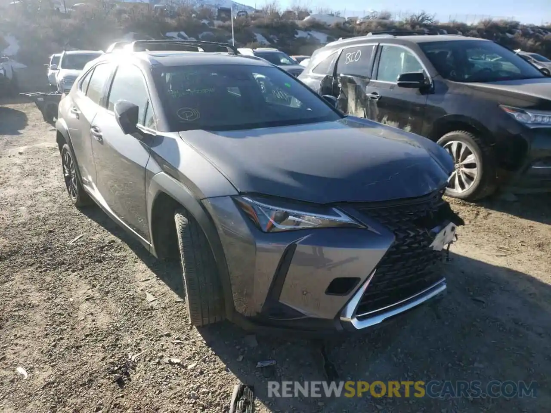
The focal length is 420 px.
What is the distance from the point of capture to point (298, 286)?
6.58 feet

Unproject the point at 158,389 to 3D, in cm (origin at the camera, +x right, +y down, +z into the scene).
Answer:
(-62, 97, 223)

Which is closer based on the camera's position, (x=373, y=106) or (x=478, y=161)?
(x=478, y=161)

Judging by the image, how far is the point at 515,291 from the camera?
3.03 m

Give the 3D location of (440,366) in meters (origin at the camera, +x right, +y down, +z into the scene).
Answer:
(0.92, 0.89, 2.35)

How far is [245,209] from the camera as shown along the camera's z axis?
204cm

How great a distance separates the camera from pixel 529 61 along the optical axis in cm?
560

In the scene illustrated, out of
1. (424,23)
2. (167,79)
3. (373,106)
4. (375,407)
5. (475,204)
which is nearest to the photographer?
(375,407)

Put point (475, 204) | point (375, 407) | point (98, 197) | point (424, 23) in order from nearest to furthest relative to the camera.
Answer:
point (375, 407) < point (98, 197) < point (475, 204) < point (424, 23)

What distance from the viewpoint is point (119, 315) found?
9.26 feet

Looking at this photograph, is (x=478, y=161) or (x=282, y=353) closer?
(x=282, y=353)

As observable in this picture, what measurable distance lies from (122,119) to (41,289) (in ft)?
4.71

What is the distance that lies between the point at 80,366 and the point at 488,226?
11.9 ft

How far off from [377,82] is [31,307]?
4598mm

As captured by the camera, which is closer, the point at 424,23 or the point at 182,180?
the point at 182,180

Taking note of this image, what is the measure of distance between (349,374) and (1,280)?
2703 mm

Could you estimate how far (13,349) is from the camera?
2531mm

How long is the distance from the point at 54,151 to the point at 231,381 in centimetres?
663

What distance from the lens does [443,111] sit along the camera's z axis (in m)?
4.63

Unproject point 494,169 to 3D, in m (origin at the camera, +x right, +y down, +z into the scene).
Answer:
(2.20, -0.37, 4.25)

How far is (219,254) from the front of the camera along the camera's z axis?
85.6 inches

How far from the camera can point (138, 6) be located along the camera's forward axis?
1539 inches

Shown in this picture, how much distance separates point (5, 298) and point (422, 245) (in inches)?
112
